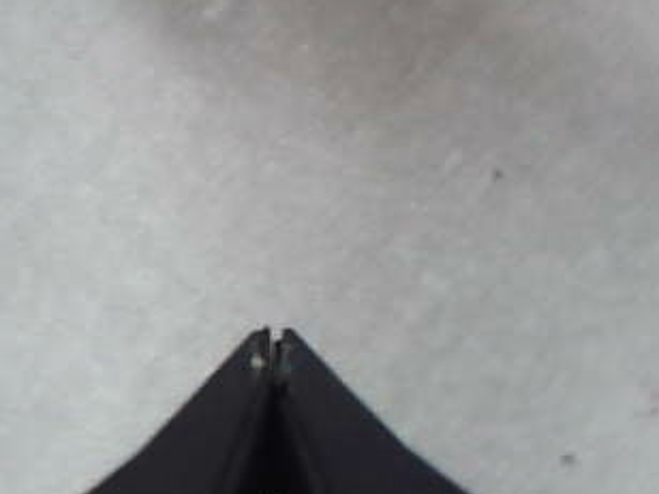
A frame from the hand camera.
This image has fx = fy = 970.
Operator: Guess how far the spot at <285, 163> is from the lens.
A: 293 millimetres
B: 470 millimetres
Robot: B
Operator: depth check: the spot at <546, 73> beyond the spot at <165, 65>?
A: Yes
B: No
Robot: B
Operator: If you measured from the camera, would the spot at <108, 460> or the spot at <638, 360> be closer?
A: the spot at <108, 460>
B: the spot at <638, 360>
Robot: B
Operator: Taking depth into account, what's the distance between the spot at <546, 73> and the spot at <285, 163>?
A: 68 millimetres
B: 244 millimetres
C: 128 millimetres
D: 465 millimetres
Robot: C
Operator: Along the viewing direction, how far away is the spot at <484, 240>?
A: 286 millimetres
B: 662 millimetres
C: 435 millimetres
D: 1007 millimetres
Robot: C
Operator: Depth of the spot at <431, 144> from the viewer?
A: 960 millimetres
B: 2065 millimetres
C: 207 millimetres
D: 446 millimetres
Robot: D
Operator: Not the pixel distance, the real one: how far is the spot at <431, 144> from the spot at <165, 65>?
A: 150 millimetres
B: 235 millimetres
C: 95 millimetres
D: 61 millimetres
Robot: A
